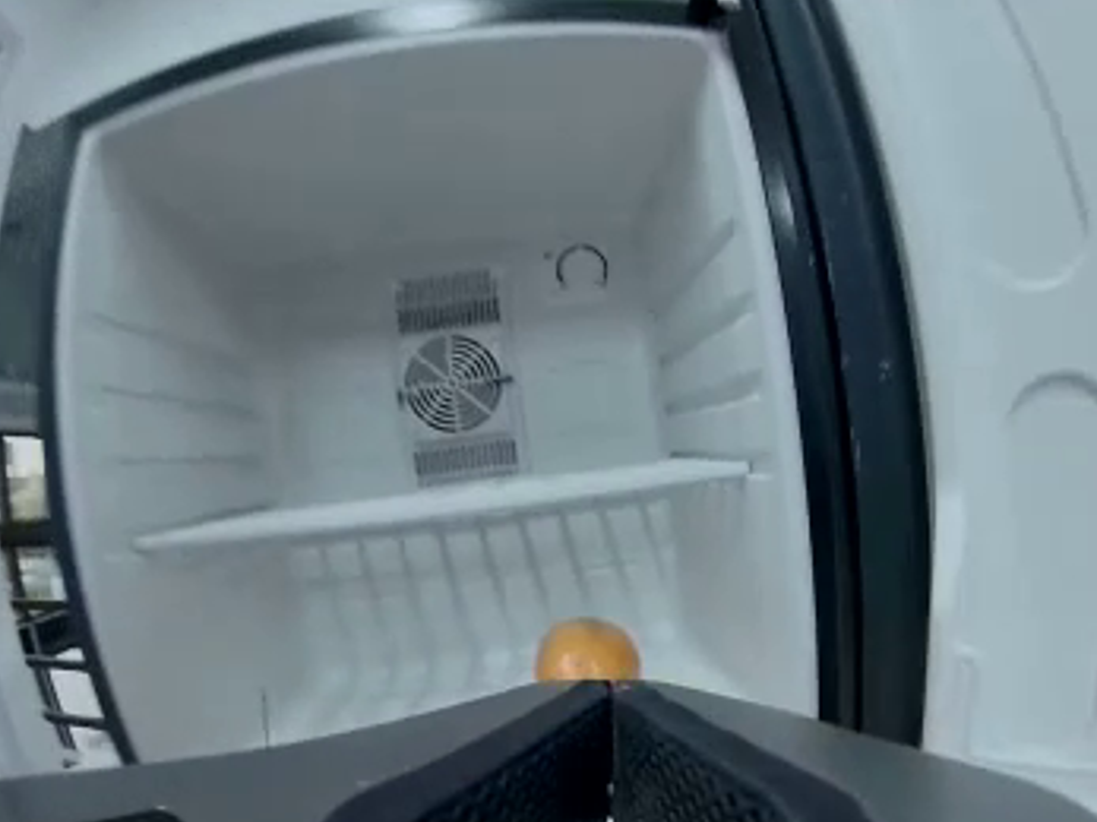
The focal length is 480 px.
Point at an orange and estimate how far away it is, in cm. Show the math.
Pixel: (583, 652)
Opposite edges: (539, 649), (637, 649)
Size in the image = 637 - 539 = 98 px
Actual size: about 6.2 cm
Distance from the camera = focal length * actual size / size in the image = 480 * 6.2 / 98 = 30.4 cm
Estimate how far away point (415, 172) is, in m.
0.28
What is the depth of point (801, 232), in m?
0.18
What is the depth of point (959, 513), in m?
0.15
